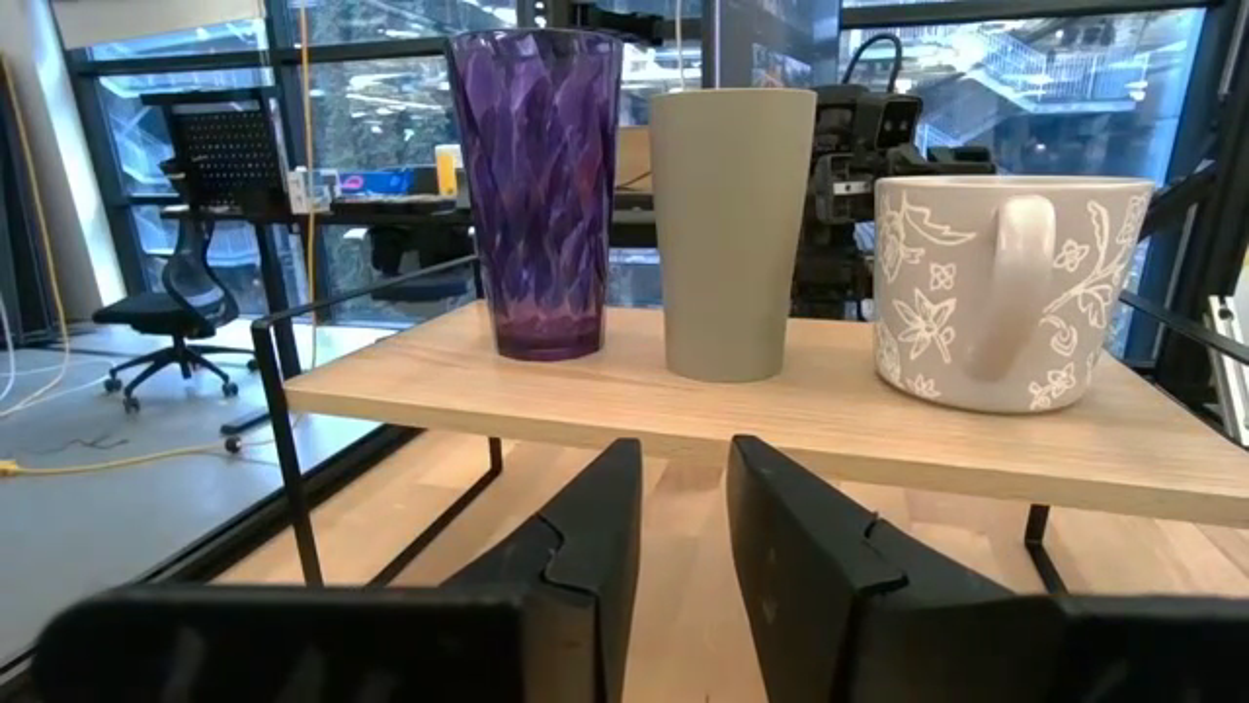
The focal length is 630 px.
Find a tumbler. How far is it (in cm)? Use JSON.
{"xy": [537, 196], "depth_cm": 30.9}
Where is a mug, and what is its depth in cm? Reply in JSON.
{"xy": [996, 293], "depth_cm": 22.8}
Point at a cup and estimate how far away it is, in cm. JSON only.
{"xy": [732, 233], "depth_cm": 28.3}
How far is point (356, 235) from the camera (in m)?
3.28
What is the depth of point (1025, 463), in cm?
22.4
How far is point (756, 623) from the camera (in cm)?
8.8
